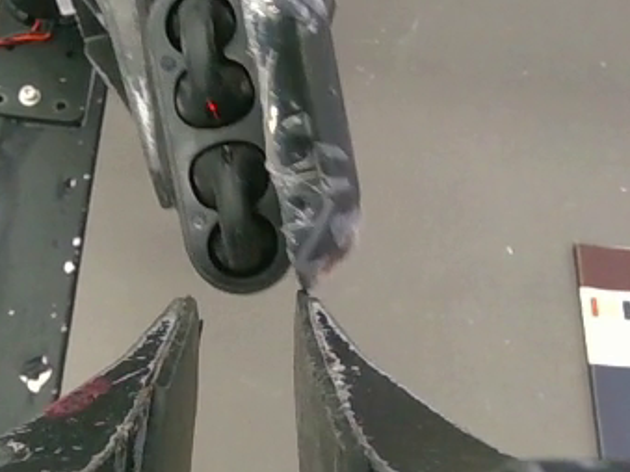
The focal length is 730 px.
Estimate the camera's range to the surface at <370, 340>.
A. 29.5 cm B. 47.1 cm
B. 47.1 cm
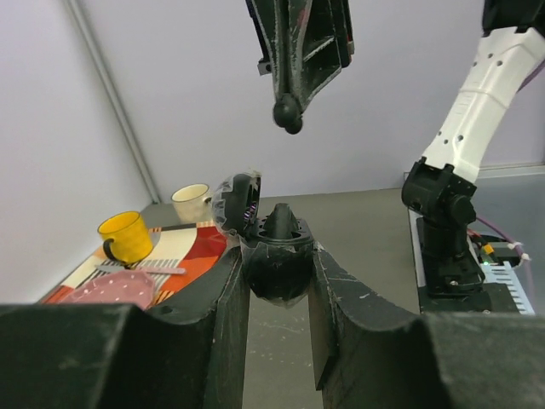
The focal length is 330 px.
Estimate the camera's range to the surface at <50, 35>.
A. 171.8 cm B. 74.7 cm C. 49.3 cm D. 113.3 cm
B. 74.7 cm
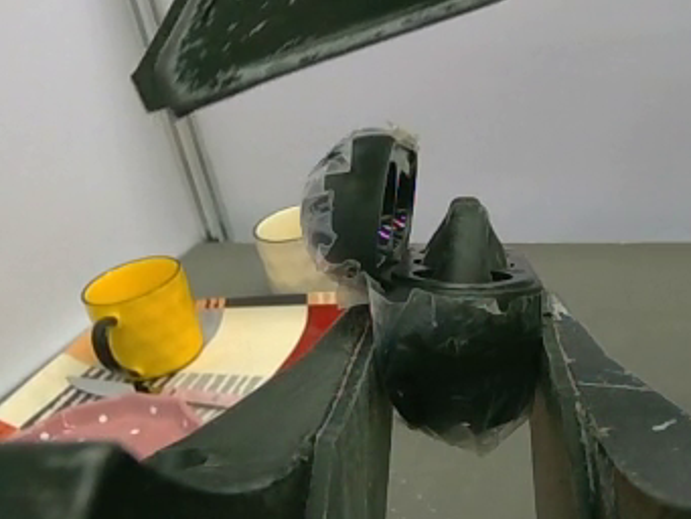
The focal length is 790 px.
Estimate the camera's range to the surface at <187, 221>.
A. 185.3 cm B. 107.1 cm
B. 107.1 cm
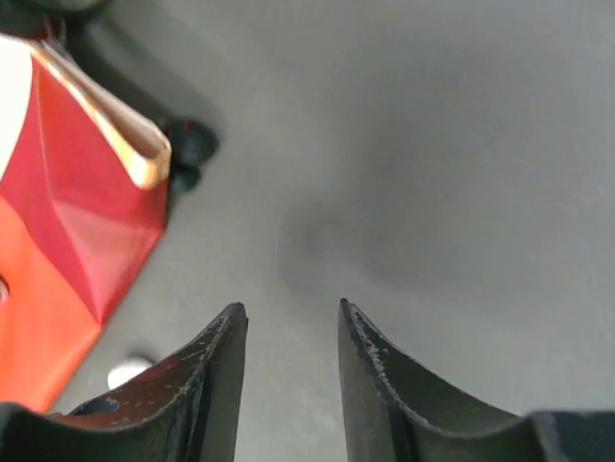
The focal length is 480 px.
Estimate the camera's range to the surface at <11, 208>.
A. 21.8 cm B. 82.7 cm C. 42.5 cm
A. 21.8 cm
